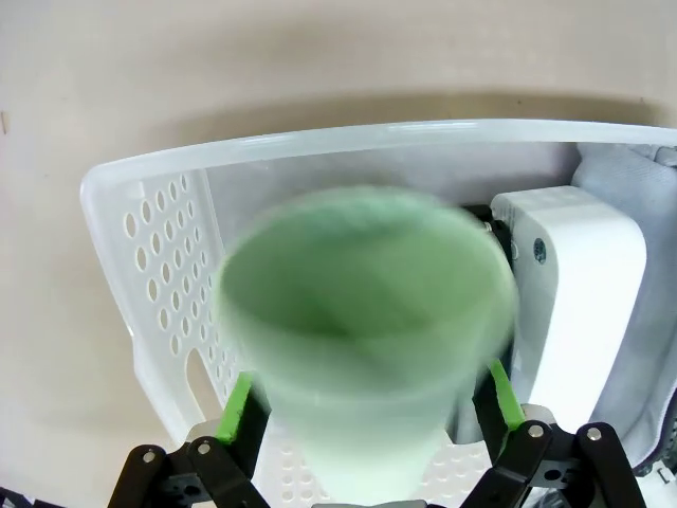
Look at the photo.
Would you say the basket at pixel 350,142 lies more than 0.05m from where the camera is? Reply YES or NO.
YES
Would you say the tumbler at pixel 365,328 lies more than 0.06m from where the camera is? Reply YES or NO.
YES
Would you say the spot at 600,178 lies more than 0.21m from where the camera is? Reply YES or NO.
NO
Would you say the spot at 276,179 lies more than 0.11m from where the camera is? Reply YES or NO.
YES
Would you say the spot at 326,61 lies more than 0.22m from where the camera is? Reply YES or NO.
NO
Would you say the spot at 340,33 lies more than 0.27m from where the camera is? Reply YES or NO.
NO
